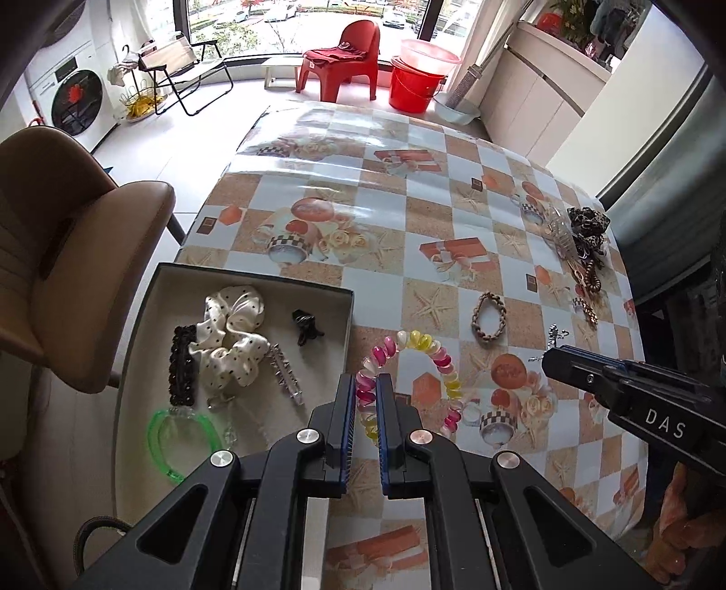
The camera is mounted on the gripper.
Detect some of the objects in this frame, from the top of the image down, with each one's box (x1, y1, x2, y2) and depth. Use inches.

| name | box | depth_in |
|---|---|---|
| red plastic bucket | [389, 57, 445, 114] | 48.9 |
| brown braided bracelet | [584, 258, 602, 293] | 14.0 |
| white rectangular tray | [113, 263, 353, 587] | 9.9 |
| black hair claw clip | [292, 309, 324, 346] | 9.7 |
| green bracelet | [147, 407, 224, 483] | 7.5 |

